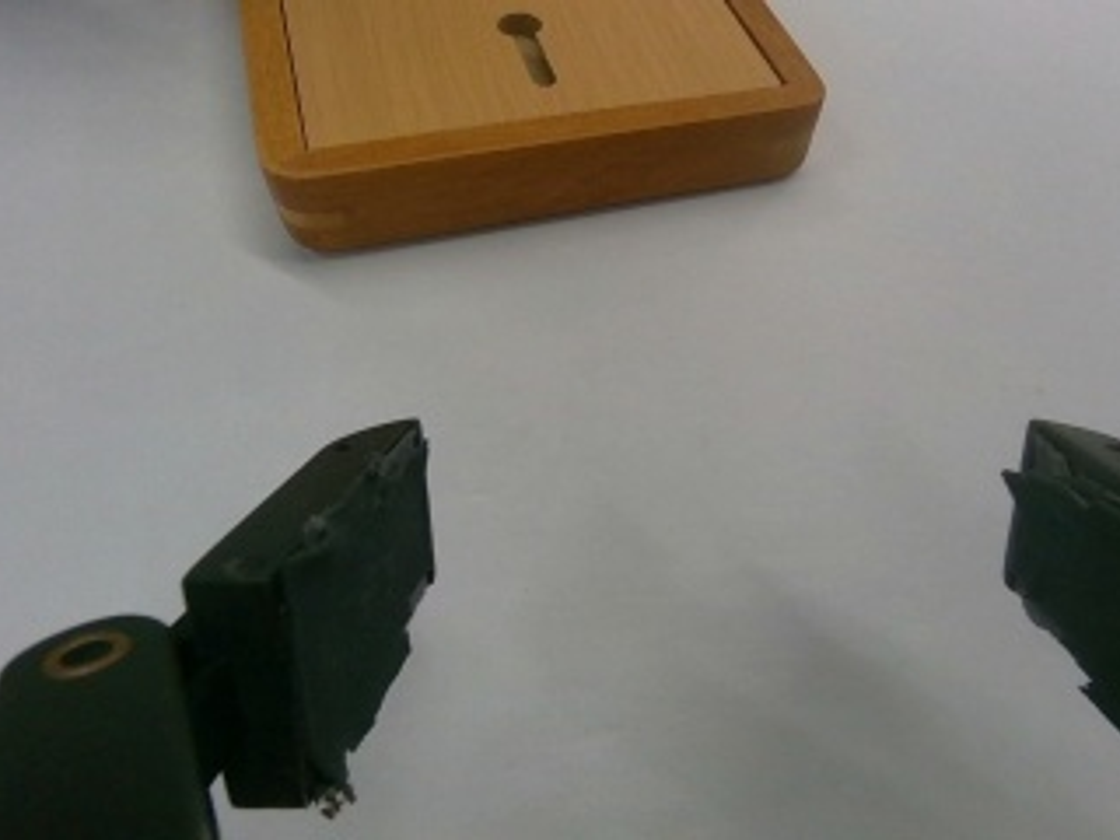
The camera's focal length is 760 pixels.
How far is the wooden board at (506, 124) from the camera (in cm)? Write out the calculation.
Real size ≈ 11.7 cm
Edges: (257, 124), (813, 124)
Size in pixels = 813 - 257 = 556 px
Depth = focal length × real size / size in pixels = 760 × 11.7 / 556 = 16.0 cm
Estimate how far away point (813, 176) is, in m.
0.19
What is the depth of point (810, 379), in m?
0.15
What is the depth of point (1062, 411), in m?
0.16
